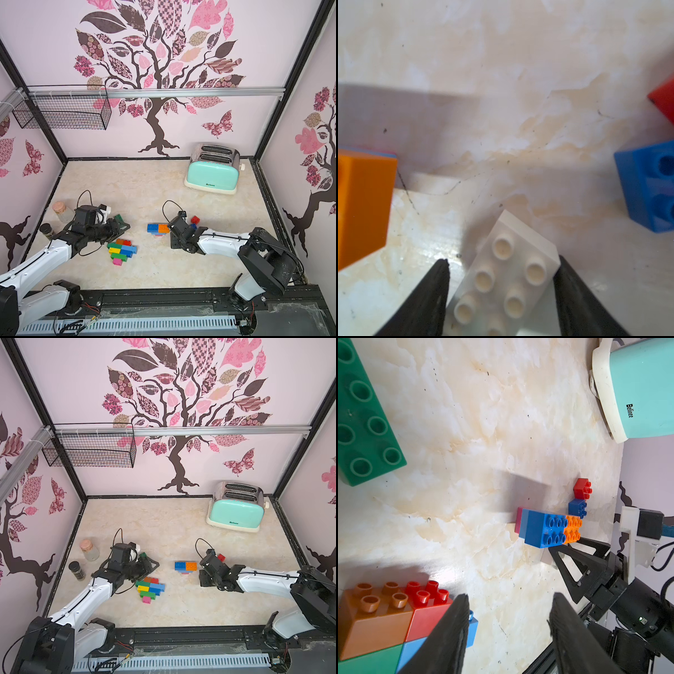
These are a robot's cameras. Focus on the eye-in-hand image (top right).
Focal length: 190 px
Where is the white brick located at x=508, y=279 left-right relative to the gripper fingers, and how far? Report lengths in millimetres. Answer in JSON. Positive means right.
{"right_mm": 3}
